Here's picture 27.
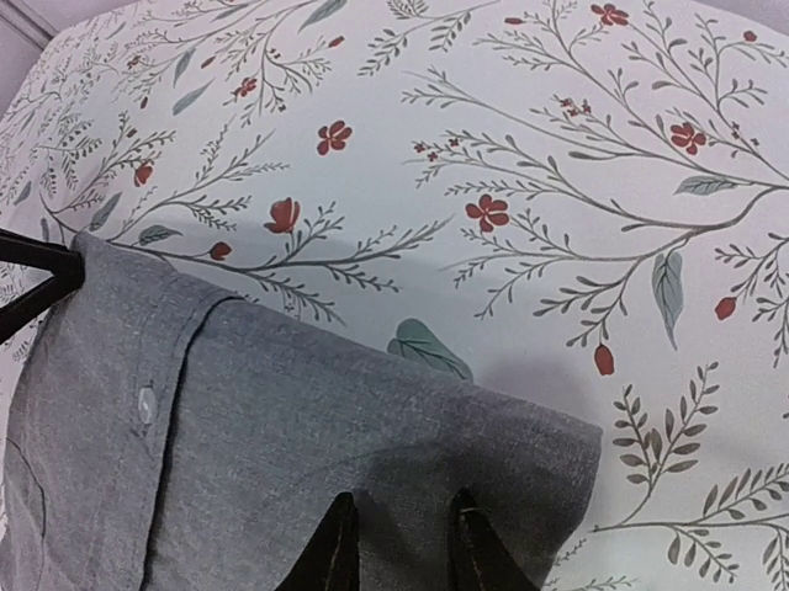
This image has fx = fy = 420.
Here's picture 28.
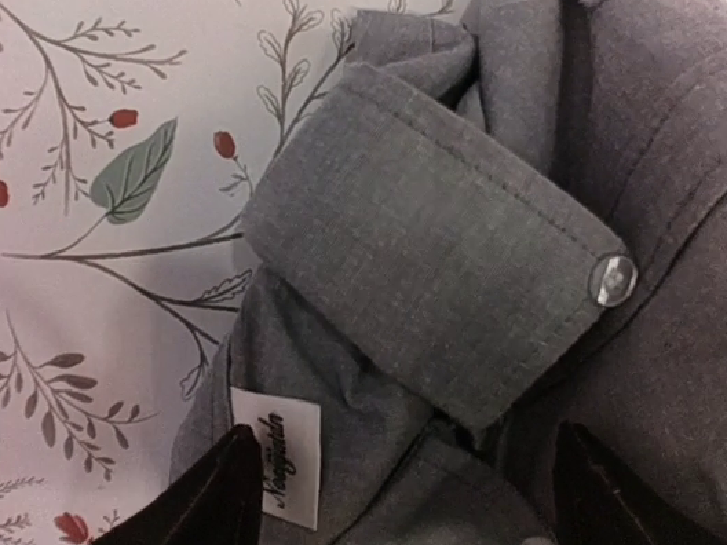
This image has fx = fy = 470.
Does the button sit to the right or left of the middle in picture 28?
right

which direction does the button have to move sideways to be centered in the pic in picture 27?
right

